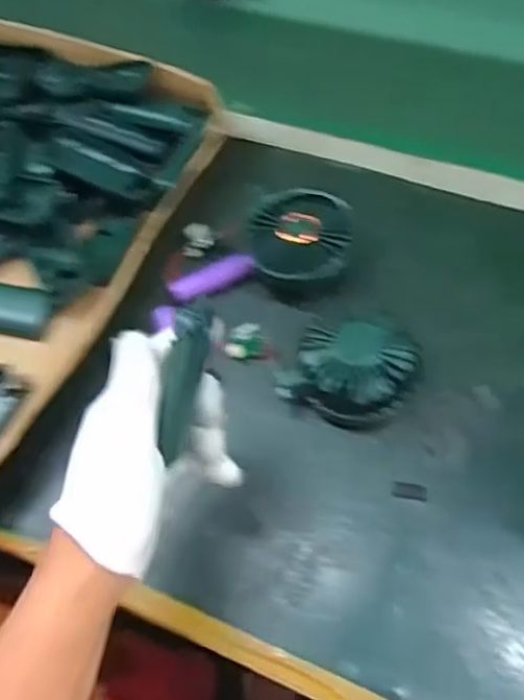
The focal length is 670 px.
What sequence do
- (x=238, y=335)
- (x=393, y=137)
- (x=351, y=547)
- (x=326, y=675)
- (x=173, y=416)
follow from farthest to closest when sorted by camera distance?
(x=393, y=137)
(x=238, y=335)
(x=351, y=547)
(x=326, y=675)
(x=173, y=416)

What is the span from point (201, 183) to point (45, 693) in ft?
1.394

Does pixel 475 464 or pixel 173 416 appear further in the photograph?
pixel 475 464

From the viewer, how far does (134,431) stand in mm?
345

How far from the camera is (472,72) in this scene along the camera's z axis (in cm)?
85.2

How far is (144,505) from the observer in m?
0.340

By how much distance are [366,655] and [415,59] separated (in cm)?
74.0

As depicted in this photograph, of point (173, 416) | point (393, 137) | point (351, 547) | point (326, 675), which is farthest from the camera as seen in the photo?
point (393, 137)

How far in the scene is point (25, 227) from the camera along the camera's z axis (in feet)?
1.795

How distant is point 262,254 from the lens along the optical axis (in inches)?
20.35

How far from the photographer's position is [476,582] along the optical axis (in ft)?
1.356

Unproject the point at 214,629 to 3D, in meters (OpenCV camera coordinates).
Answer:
(-0.028, 0.168, 0.402)

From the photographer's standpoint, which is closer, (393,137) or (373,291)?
(373,291)

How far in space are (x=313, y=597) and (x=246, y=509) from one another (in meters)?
0.084

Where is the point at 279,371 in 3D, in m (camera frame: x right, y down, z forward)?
(0.014, 0.016, 0.482)

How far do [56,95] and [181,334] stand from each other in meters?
0.382

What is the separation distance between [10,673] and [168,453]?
12.6 centimetres

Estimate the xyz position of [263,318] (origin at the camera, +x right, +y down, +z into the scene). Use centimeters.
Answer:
(0.2, -2.4, 52.6)

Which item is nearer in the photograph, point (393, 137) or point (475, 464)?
point (475, 464)

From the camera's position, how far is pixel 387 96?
903 mm

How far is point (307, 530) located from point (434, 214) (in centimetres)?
25.6

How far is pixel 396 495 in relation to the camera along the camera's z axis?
0.447 metres

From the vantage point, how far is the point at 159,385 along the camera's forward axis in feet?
1.134
